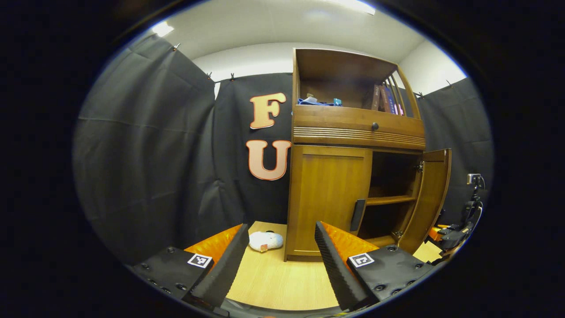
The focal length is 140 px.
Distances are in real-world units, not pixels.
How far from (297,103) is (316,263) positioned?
813 millimetres

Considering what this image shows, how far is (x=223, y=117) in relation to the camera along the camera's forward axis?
106.7cm

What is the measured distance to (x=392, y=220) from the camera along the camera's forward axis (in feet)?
1.72

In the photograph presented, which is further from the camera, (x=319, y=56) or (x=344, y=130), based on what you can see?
(x=319, y=56)

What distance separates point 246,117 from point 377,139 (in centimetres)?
93.0

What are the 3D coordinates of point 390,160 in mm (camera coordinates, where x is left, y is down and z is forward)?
(-655, -2, 666)

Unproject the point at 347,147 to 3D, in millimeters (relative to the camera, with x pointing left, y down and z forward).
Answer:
(-216, -48, 431)

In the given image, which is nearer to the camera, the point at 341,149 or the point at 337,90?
the point at 341,149

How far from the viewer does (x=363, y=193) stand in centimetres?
42.7

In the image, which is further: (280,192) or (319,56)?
(280,192)

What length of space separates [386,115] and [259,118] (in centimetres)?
85.2

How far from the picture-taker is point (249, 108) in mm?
1042

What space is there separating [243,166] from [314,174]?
717 mm

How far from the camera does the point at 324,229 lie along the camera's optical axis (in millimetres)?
125

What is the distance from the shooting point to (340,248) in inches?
3.40

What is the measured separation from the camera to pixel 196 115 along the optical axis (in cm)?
84.6

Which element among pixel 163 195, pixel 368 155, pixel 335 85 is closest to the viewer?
pixel 368 155

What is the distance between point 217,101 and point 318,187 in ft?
3.83

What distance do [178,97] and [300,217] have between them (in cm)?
101.5

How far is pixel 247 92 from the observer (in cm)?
106.1

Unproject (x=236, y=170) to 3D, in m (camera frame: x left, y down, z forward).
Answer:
(0.357, 0.092, 1.075)

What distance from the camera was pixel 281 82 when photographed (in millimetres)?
1025

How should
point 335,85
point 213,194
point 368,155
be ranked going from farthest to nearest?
1. point 213,194
2. point 335,85
3. point 368,155
